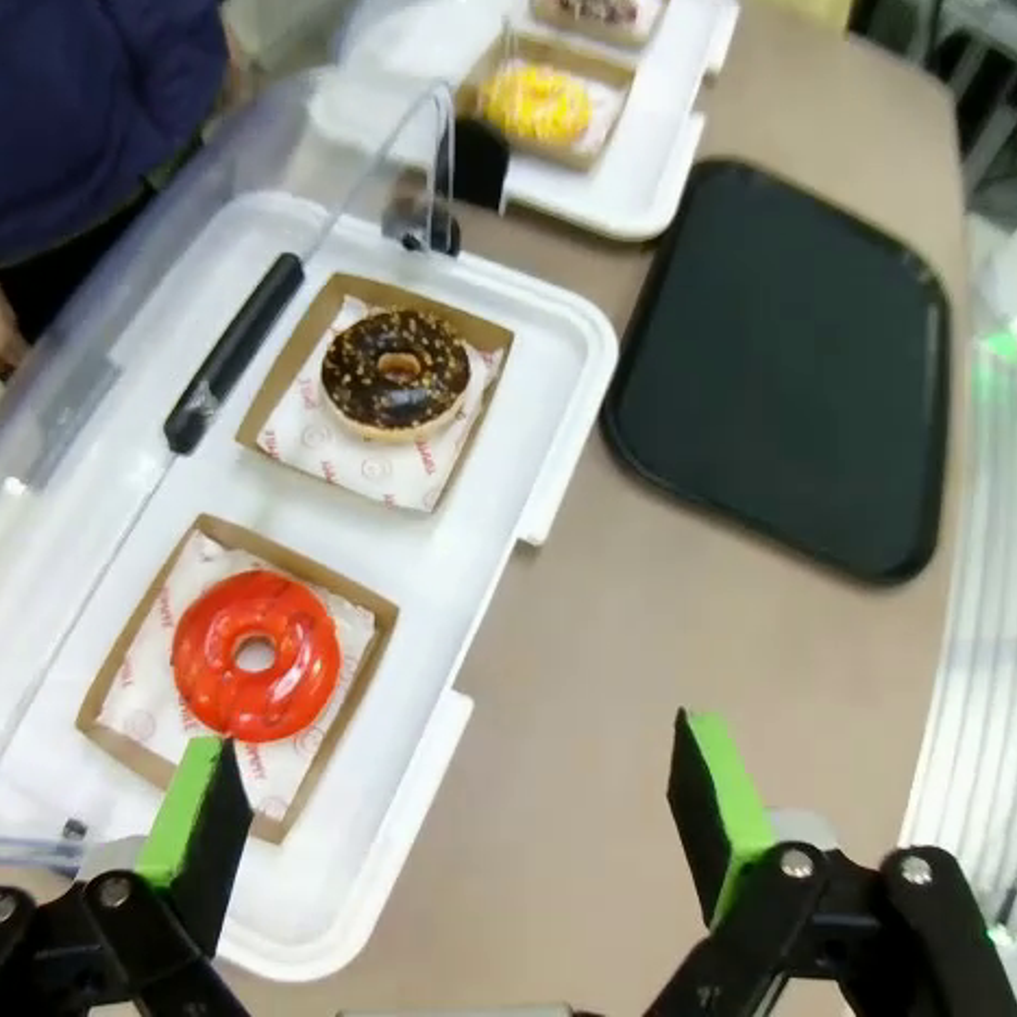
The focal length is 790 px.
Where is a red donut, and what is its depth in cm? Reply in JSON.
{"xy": [262, 706], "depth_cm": 39.2}
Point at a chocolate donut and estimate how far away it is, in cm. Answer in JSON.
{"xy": [393, 375], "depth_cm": 48.9}
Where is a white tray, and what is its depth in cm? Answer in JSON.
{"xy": [312, 891], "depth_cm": 38.2}
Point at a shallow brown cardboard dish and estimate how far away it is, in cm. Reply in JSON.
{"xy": [123, 750], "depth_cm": 39.4}
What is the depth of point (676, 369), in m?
0.526
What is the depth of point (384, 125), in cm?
35.6
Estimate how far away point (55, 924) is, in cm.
9.2
